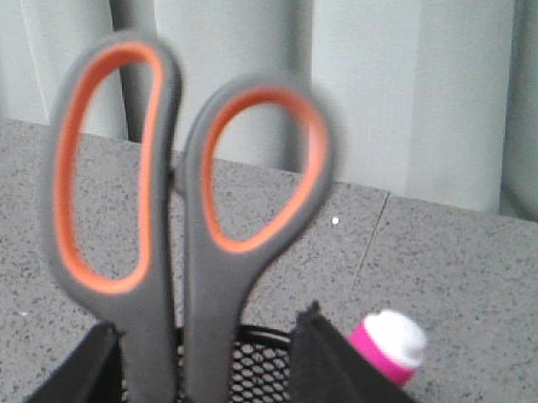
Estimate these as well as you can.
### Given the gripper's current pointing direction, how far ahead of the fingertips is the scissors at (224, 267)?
3.7 cm

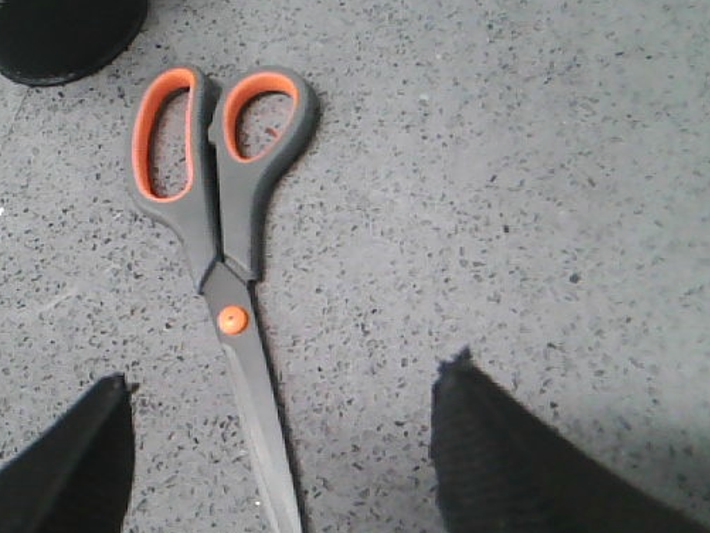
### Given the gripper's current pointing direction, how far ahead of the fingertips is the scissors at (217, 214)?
14.7 cm

